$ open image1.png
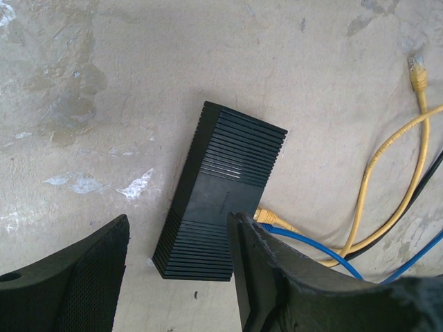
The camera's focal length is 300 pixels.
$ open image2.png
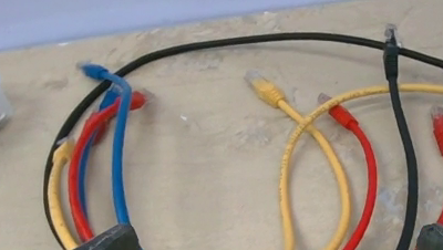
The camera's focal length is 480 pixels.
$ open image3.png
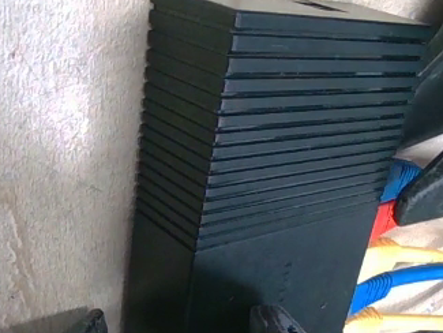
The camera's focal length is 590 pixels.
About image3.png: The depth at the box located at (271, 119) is 124 mm.
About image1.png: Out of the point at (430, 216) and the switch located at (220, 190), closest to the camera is the switch located at (220, 190).
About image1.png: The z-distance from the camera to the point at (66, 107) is 185 mm.
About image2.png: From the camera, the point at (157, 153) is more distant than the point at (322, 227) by 77 mm.
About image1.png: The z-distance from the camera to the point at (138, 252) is 240 mm.
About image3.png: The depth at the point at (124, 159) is 137 mm.
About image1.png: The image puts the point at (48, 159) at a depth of 189 mm.
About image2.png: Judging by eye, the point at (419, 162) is 312 mm from the camera.
